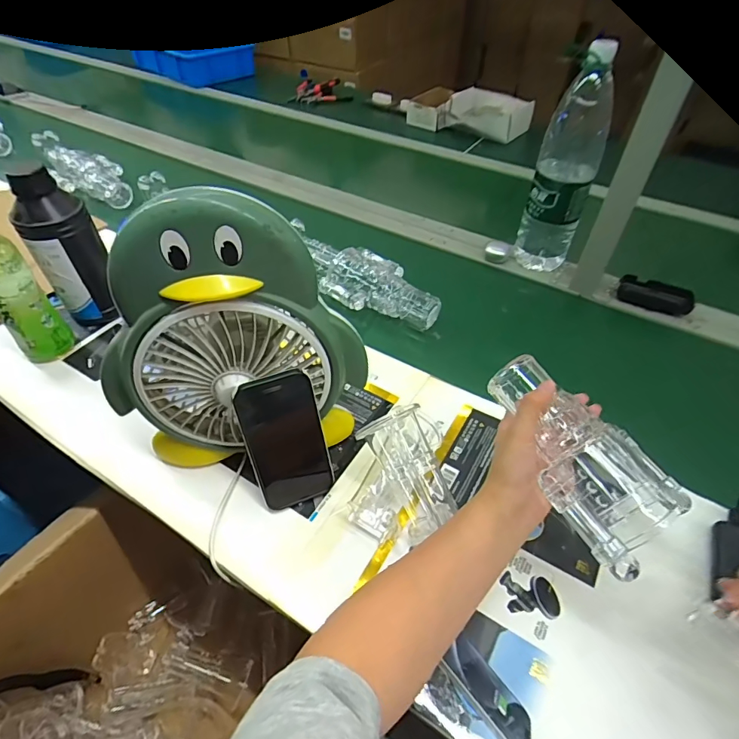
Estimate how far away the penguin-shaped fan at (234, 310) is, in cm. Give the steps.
Endpoints: (216, 186), (216, 464)
True size ~ 27.6 cm
Size in the image = 464 - 186 = 278 px
Focal length ~ 450 px
Depth = focal length * true size / size in the image = 450 * 27.6 / 278 = 44.7 cm
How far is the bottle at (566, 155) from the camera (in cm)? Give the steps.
Endpoints: (606, 38), (535, 271)
True size ~ 38.7 cm
Size in the image = sqrt((606 - 535)**2 + (271 - 38)**2) = 244 px
Depth = focal length * true size / size in the image = 450 * 38.7 / 244 = 71.4 cm
